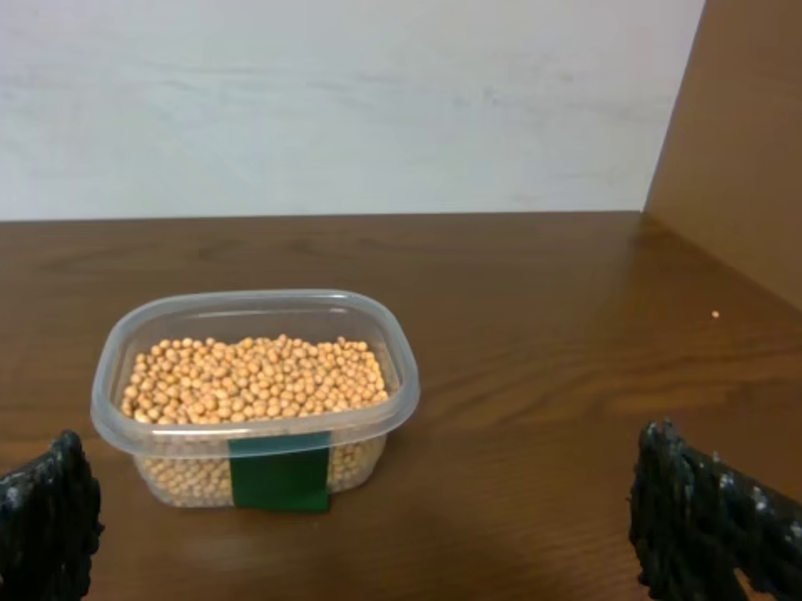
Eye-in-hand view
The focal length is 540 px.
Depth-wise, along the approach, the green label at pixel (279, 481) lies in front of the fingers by 13 centimetres.
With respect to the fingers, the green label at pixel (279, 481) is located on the left.
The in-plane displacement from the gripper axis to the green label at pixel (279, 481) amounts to 4 centimetres left and 12 centimetres down.
